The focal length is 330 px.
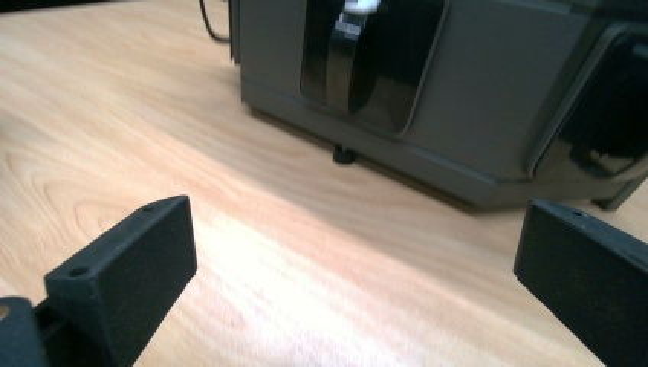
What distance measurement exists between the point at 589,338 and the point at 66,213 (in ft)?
0.770

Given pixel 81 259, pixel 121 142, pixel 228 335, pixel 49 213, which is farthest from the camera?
pixel 121 142

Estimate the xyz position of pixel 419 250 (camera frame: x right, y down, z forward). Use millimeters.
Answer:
(57, 39, 196)

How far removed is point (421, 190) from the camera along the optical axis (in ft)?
0.794

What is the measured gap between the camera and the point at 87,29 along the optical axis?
1.400ft

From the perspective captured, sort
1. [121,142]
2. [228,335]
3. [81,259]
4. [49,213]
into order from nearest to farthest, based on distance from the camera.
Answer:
[81,259], [228,335], [49,213], [121,142]

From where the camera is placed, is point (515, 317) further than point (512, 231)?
No

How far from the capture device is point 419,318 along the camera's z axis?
16.1 cm

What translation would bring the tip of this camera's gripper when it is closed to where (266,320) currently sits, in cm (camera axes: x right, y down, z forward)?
(-3.5, 5.6, 3.9)

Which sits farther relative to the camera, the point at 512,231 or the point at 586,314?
the point at 512,231

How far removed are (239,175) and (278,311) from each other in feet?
0.353

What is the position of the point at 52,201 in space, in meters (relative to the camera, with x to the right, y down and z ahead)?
(-0.159, 0.010, 0.193)

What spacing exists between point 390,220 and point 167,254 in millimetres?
156

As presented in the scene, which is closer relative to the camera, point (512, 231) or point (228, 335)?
point (228, 335)

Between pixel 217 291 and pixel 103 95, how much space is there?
0.241 m

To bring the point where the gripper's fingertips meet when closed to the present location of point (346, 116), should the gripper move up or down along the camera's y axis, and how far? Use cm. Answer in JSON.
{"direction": "up", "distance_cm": 5.7}

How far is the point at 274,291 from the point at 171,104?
216 mm

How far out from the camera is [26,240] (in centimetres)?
17.0

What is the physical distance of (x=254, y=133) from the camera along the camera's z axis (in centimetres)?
27.8

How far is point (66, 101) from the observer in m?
0.283

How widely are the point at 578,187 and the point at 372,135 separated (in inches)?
5.80

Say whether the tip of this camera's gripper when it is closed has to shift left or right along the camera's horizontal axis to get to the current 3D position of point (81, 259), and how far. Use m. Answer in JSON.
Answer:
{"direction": "left", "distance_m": 0.054}

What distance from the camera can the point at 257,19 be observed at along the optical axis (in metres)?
0.252

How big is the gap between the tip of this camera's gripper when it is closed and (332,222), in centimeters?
9.6

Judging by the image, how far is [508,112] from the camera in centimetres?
19.4

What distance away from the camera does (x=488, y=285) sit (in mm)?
182

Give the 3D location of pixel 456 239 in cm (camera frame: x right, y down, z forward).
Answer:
(8.3, 3.5, 20.7)
